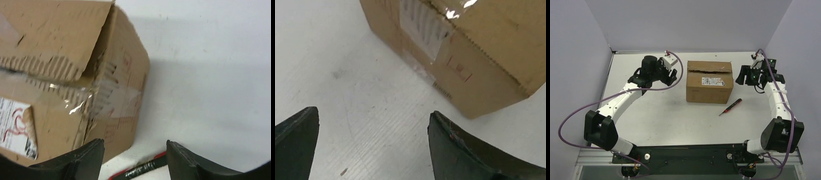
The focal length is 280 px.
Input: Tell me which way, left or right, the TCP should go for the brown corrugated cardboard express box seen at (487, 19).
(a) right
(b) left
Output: (a) right
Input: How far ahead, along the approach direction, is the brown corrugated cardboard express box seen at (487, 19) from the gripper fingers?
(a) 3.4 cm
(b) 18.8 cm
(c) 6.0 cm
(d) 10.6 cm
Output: (c) 6.0 cm
